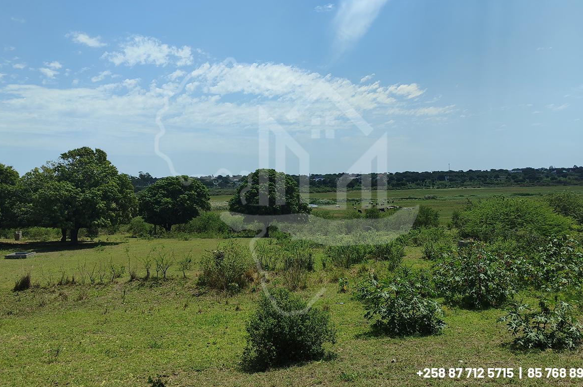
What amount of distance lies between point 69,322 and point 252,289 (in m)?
5.04

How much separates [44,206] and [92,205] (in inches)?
98.8

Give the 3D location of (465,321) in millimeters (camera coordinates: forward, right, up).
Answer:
(7638, 3672, -2707)

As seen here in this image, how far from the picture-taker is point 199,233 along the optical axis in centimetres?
2875

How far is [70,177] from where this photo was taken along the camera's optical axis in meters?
24.2

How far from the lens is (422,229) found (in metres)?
22.5

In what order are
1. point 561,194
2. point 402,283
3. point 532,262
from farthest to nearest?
point 561,194, point 532,262, point 402,283

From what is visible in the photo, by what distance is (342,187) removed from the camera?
4029 centimetres

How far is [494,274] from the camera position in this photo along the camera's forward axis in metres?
8.90

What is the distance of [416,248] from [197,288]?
40.3 feet

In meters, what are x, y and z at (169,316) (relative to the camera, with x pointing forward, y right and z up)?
(9.57, -3.18, -3.22)

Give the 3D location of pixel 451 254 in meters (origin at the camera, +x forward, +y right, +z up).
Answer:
(12.09, 5.37, -2.05)

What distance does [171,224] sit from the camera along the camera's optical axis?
31.1 metres

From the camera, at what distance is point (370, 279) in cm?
903

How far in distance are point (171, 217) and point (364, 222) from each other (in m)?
15.7

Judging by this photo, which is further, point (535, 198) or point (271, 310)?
point (535, 198)

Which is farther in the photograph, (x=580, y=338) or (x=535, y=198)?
(x=535, y=198)

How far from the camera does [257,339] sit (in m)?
6.06

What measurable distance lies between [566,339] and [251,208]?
2548 centimetres

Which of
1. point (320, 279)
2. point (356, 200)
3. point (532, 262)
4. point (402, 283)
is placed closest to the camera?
point (402, 283)

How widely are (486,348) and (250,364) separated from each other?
3.82 meters

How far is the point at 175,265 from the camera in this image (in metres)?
15.8
